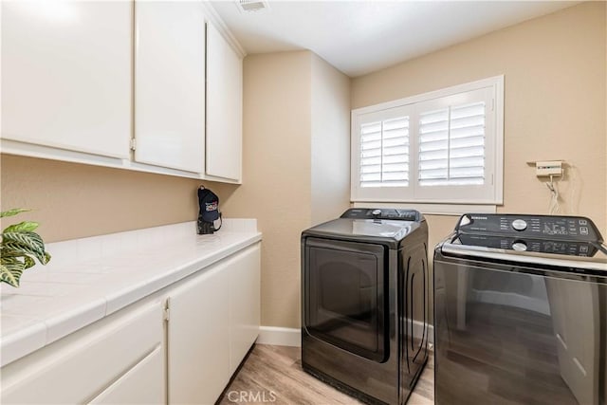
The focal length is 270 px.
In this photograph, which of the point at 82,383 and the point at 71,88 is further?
the point at 71,88

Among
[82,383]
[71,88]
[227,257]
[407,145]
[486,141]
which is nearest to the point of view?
[82,383]

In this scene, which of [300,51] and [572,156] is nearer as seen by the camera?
[572,156]

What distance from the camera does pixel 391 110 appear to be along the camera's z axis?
2.52m

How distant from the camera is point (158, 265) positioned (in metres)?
1.19

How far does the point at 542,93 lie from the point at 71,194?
2824 millimetres

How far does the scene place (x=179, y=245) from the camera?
1689 millimetres

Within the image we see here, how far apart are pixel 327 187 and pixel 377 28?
127 cm

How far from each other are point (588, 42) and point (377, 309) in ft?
6.91

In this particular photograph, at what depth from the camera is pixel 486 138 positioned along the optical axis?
2.04 m

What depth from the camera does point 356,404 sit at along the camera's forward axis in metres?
1.60

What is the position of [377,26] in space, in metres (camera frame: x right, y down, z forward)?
(0.53, -1.27, 1.95)

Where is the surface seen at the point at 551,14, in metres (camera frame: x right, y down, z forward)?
(1.65, -1.25, 1.79)

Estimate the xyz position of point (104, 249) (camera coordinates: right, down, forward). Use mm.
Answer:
(-1006, 240, 1369)

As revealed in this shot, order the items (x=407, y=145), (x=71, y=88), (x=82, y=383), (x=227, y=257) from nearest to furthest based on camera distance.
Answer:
(x=82, y=383) < (x=71, y=88) < (x=227, y=257) < (x=407, y=145)

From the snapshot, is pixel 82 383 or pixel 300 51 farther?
pixel 300 51

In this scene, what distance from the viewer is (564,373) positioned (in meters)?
1.05

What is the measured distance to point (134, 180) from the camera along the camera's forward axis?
1582 mm

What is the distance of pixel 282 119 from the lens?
2.27 meters

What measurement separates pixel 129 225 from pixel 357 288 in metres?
1.37

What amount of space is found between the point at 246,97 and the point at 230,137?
45 centimetres

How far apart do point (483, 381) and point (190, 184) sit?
7.02ft

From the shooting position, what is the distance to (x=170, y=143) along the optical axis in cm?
144
